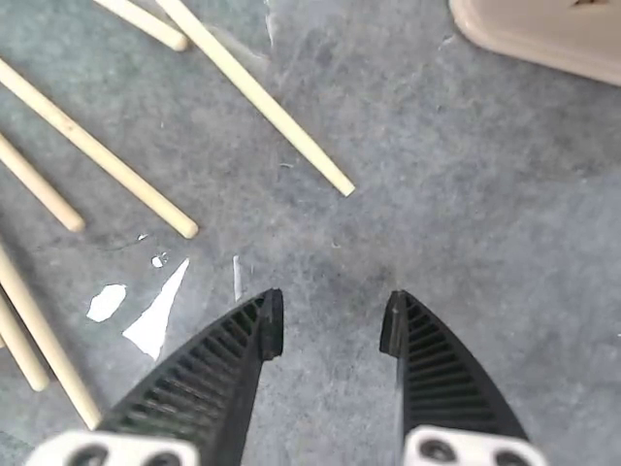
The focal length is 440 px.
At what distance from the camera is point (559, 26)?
0.119 m

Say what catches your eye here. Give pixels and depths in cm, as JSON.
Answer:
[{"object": "grey mat", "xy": [466, 193], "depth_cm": 14.6}]

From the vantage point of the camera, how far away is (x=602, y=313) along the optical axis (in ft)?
0.485

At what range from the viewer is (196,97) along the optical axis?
0.482 feet

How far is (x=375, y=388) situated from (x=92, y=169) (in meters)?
0.124

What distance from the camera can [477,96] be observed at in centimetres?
14.2

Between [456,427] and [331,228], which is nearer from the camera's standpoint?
[456,427]

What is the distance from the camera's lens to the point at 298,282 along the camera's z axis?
0.501ft

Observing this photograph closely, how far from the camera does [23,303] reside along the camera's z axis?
151 mm

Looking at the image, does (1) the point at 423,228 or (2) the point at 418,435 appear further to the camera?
(1) the point at 423,228

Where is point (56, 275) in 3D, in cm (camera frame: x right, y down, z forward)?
(-8.8, 1.7, 15.7)

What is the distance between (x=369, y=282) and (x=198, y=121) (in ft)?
0.260

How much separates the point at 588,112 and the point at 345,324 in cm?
10.5

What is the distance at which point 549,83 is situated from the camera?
0.461 feet

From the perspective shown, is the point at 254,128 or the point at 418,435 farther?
the point at 254,128

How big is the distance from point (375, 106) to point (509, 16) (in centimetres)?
4.4

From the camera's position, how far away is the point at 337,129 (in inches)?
5.74

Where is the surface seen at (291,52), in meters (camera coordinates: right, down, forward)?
(-0.004, -0.057, 0.144)
